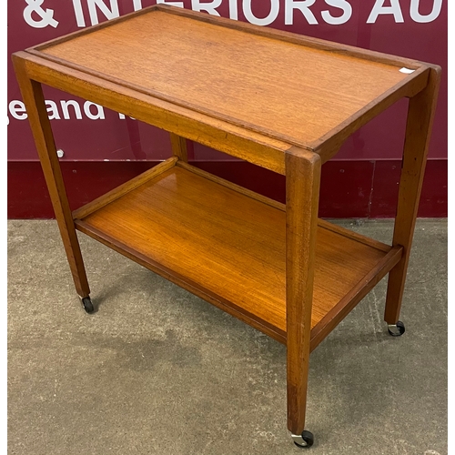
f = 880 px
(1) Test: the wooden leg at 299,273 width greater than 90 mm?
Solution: No
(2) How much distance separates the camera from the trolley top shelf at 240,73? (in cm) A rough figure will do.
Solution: Maybe 168 cm.
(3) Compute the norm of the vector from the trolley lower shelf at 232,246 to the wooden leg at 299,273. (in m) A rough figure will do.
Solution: Roughly 0.42 m in a straight line.
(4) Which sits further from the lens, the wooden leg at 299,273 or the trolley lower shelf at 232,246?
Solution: The trolley lower shelf.
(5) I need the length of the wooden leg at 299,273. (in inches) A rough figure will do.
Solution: 19 in.
